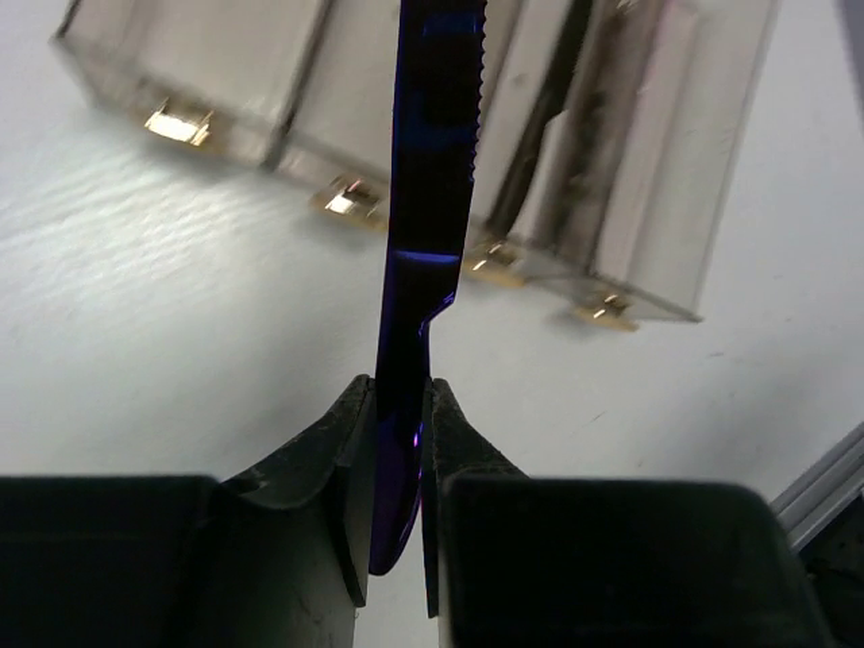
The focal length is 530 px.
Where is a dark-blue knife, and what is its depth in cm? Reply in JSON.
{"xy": [434, 164], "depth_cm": 12.3}
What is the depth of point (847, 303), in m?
0.454
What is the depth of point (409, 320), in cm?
13.8
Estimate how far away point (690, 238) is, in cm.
37.9
